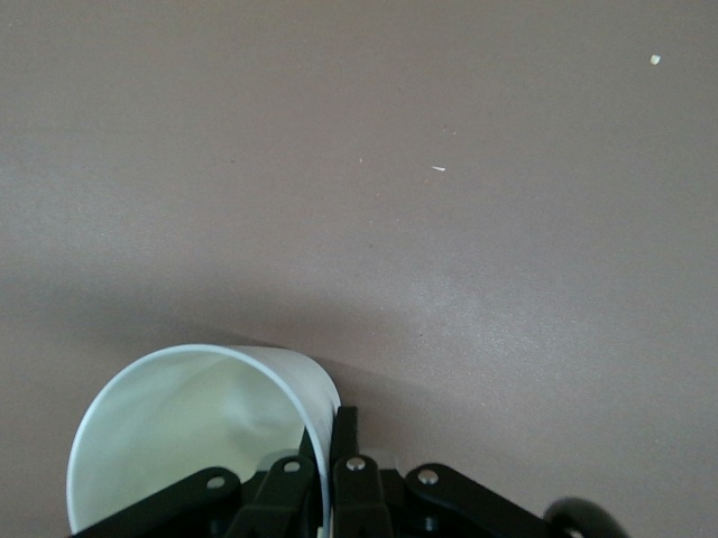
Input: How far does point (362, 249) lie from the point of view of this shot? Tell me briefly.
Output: Close to 0.209 m.
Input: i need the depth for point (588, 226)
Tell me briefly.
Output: It's roughly 0.209 m from the lens.
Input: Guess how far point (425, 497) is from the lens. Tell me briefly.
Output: Depth: 0.102 m.
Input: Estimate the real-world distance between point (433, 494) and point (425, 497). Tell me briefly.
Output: Roughly 0.002 m in a straight line.
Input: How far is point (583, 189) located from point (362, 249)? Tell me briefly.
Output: Best guess: 0.112 m.
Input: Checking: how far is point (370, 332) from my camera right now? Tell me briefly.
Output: I'd estimate 0.204 m.
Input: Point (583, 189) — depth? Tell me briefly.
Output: It's roughly 0.211 m from the lens.
